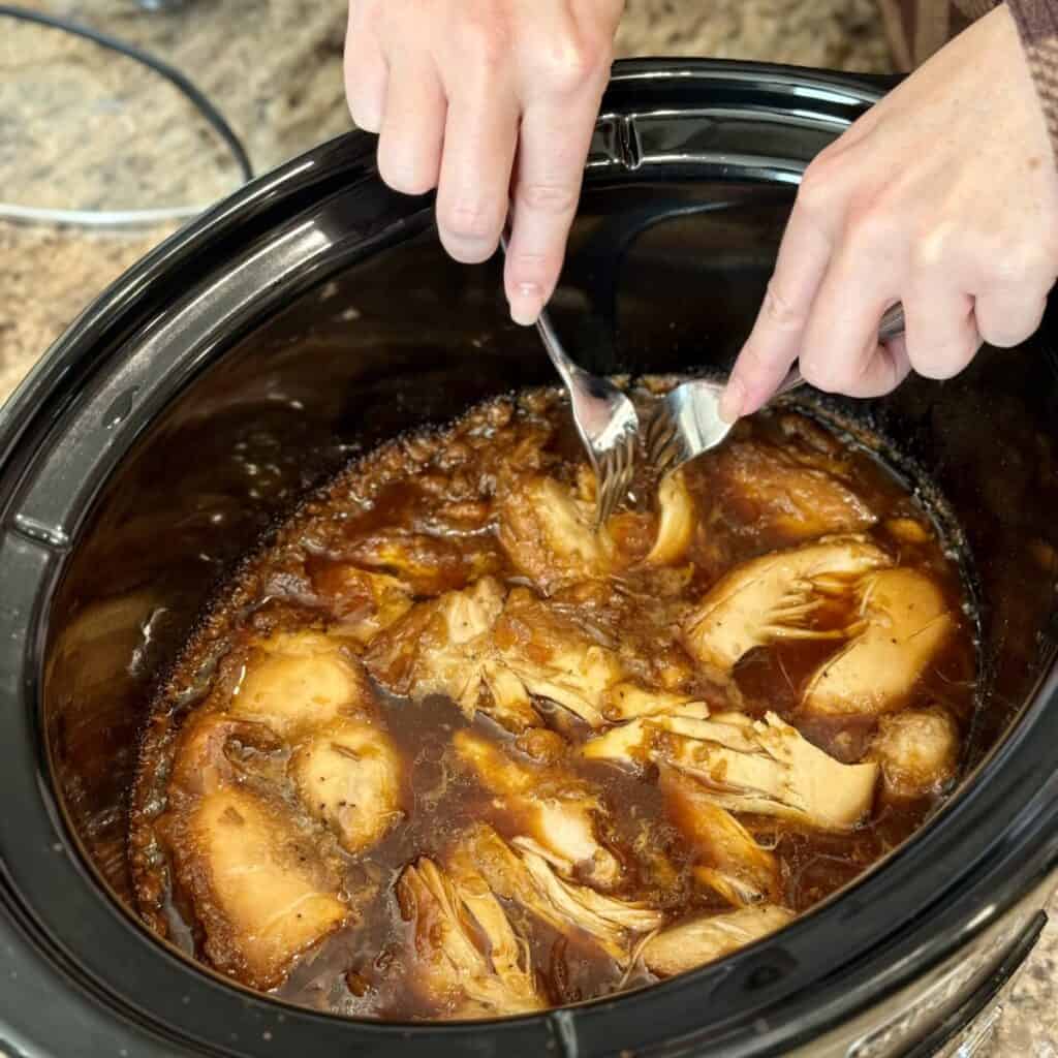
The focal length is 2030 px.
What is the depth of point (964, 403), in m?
0.65
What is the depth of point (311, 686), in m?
0.63
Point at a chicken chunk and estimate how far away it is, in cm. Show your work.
Location: (748, 766)
Edges: (587, 743), (873, 798)
Size in the image = √((873 - 587)² + (798 - 743)²) = 291 px
True size ≈ 8.4 cm
Depth = focal length · true size / size in the image = 2030 · 8.4 / 291 = 58.6 cm
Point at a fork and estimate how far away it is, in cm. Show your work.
Location: (597, 421)
Edges: (503, 231), (624, 494)
Size in the image = √((624 - 503)² + (494 - 231)²) = 289 px
True size ≈ 9.5 cm
Depth = focal length · true size / size in the image = 2030 · 9.5 / 289 = 66.7 cm
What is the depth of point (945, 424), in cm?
66.6
